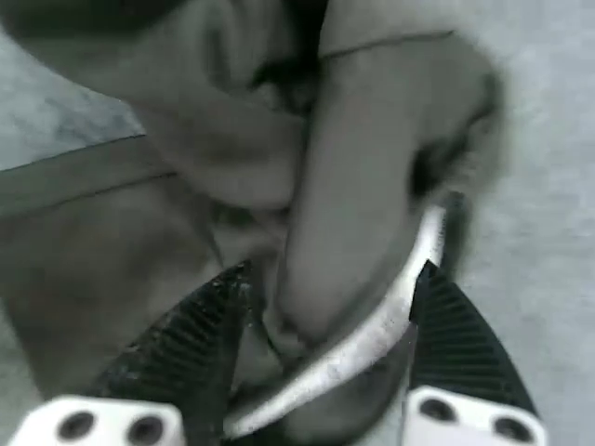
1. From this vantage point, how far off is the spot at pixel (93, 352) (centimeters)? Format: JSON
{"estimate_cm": 17.4}
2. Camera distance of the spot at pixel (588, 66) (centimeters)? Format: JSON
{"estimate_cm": 18.8}
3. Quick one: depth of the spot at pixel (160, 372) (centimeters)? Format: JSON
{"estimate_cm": 8.7}
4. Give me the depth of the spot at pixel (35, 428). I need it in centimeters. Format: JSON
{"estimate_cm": 7.0}
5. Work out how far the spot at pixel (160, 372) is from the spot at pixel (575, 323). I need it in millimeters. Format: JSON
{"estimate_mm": 207}
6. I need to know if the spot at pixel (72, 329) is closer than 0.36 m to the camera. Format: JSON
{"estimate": true}
